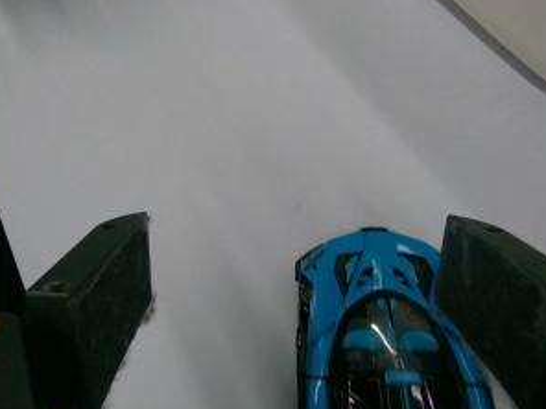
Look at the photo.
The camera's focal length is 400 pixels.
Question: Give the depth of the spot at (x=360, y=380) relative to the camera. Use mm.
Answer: Approximately 132 mm

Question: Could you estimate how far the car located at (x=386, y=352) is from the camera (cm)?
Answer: Approximately 13.7 cm

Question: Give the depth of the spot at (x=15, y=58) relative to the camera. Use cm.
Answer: Approximately 24.9 cm

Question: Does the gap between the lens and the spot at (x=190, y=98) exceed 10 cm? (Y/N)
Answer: Y

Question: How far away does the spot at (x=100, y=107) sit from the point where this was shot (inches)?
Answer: Approximately 8.9 in

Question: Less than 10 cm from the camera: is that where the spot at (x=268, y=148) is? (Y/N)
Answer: N

